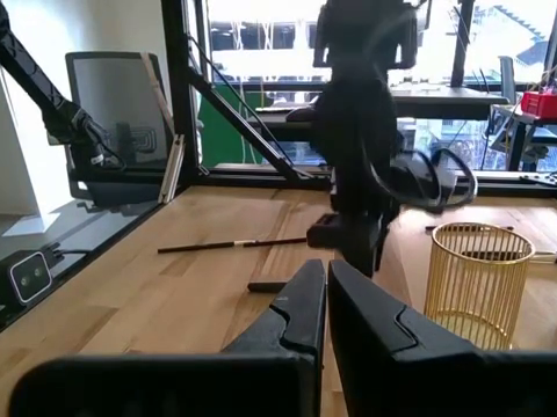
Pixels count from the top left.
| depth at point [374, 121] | 10.2 in. |
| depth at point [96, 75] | 71.6 in. |
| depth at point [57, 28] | 104.0 in. |
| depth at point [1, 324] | 15.2 in. |
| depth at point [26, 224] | 103.9 in. |
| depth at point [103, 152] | 33.5 in. |
